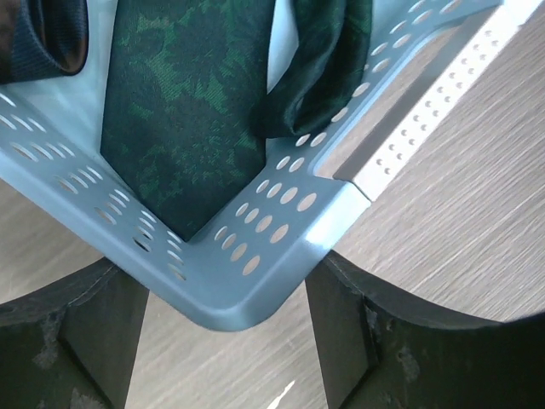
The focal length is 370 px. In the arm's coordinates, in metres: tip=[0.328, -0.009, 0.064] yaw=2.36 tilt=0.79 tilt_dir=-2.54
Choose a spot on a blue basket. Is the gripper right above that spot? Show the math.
Blue basket: at (236, 289)
Going straight down, the gripper lands at: (226, 247)
Error right in the image ≈ -0.003 m
Error up in the image ≈ -0.006 m
Image right, in the arm's axes = (cos(yaw), sin(yaw)) = (cos(2.36), sin(2.36)) = (-0.710, 0.704)
Image up, in the arm's axes = (-sin(yaw), cos(yaw)) = (-0.704, -0.710)
Move = error right * image right + error up * image up = -0.003 * (-0.710, 0.704) + (-0.006) * (-0.704, -0.710) = (0.006, 0.002) m
Target = tip + move = (0.328, -0.009) + (0.006, 0.002) = (0.334, -0.007) m
Distance to move = sqrt(0.006^2 + 0.002^2) = 0.006 m
Lined up (within 0.02 m)? 0.006 < 0.02, so yes
